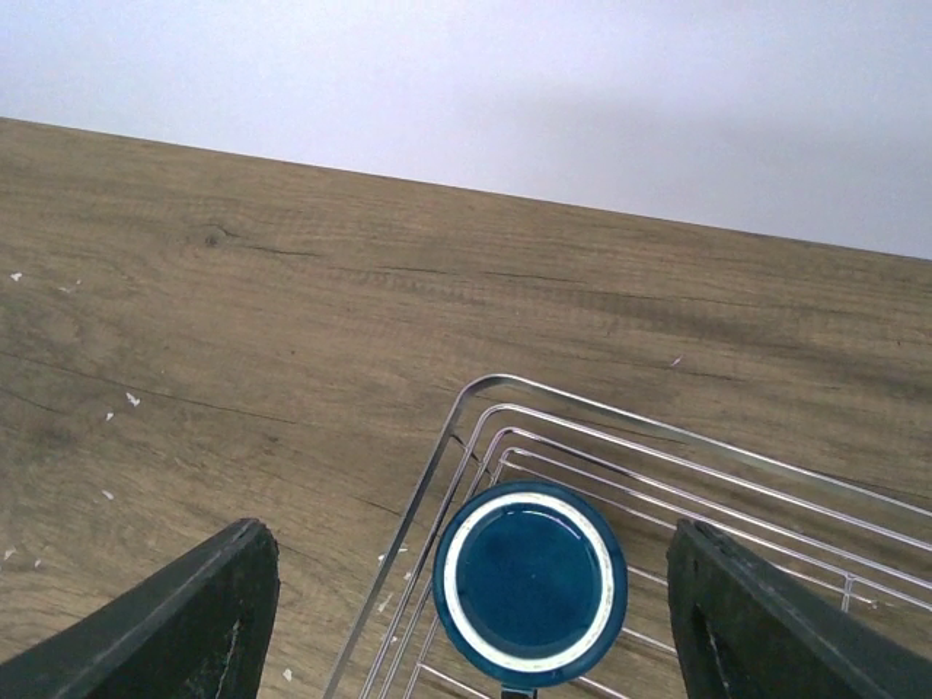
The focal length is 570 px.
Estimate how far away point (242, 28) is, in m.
0.38
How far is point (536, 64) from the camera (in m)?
0.34
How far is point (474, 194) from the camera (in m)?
0.46
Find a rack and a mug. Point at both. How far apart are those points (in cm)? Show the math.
Rack: pixel (699, 453), depth ≈ 35.7 cm
Mug: pixel (532, 584), depth ≈ 23.6 cm
Gap across the image ≈ 12.5 cm
Depth gap = 35.7 − 23.6 = 12.1 cm
Total distance = √(gap across the image² + depth gap²) = √(12.5² + 12.1²) = 17.4 cm
